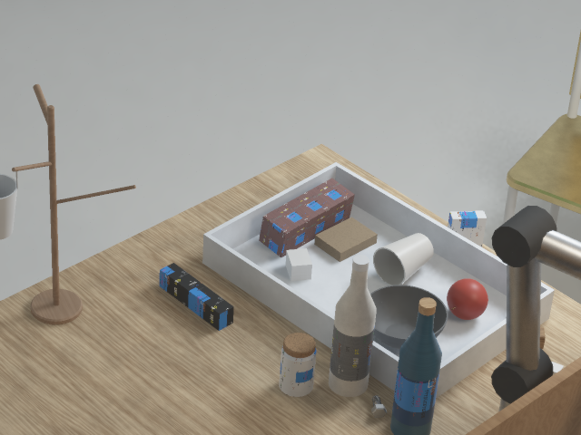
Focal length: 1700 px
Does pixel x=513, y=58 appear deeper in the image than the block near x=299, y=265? Yes
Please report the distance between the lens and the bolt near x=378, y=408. Approx. 3.18 meters
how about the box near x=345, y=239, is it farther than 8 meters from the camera No
